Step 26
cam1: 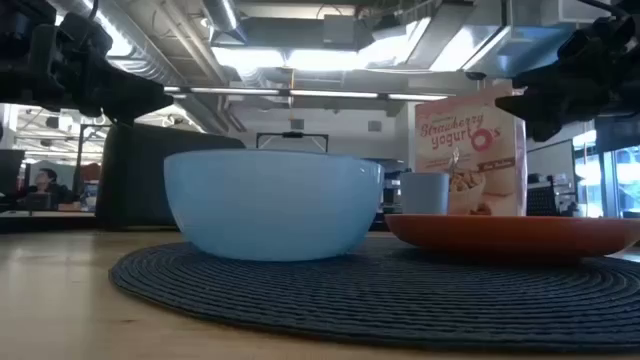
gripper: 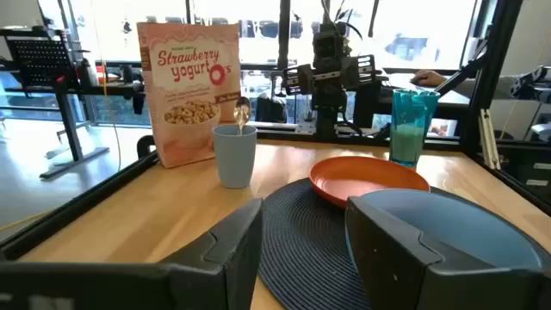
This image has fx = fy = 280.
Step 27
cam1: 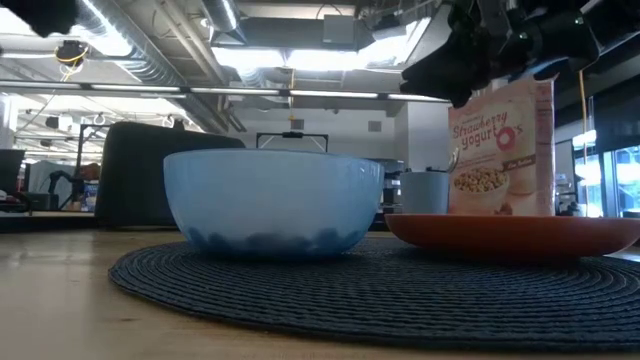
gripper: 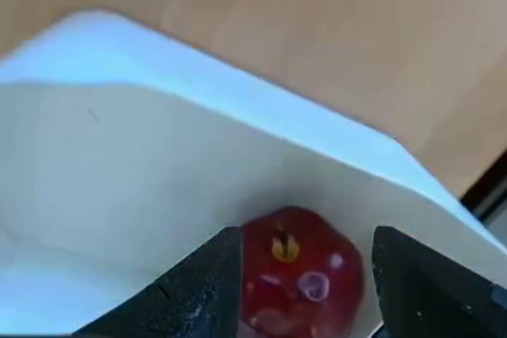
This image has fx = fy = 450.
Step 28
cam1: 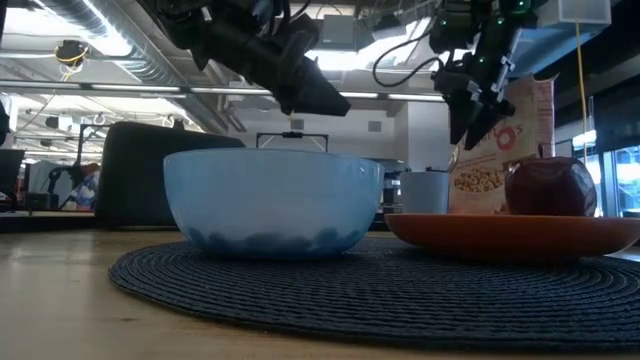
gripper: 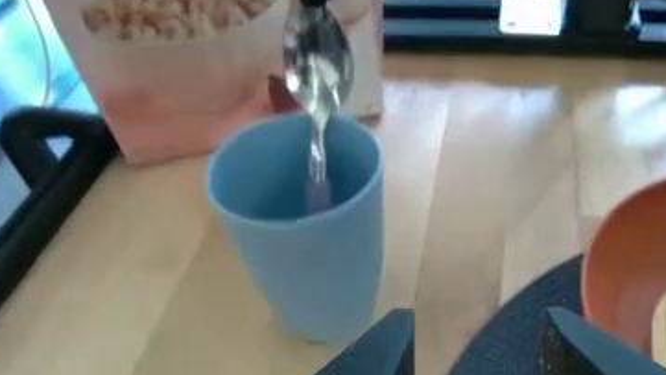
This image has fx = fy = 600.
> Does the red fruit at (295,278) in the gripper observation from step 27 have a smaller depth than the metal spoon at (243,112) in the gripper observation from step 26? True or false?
true
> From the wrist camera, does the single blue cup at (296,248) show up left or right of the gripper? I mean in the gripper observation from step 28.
left
